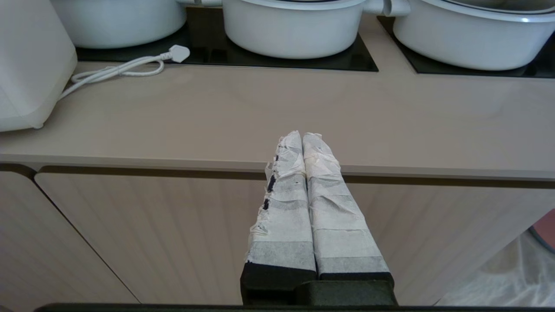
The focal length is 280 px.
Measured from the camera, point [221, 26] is 28 in away.
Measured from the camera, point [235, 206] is 18 in away.
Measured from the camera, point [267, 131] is 17 in away.
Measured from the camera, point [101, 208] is 18 in away.
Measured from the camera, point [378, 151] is 17 in away.
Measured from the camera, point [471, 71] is 24 in away.
